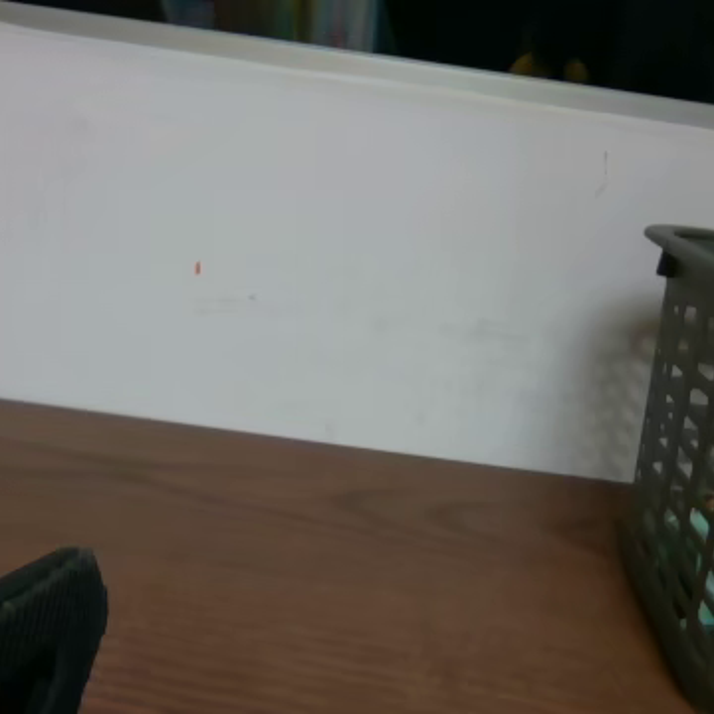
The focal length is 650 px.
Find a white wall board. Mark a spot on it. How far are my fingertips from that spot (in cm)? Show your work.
Where the fingertips would meet: pixel (402, 584), depth: about 9.5 cm
White wall board: pixel (411, 314), depth: about 63.1 cm
Ahead = object depth - fingertip depth = 63.1 - 9.5 = 53.6 cm
Right of the fingertips: about 0.4 cm
Down from the fingertips: about -7.5 cm
Distance = sqrt(ahead^2 + right^2 + down^2) = sqrt(53.6^2 + 0.4^2 + (-7.5)^2) = 54.1 cm
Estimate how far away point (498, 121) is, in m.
0.570
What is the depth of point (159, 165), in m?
0.591
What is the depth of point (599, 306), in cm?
62.4
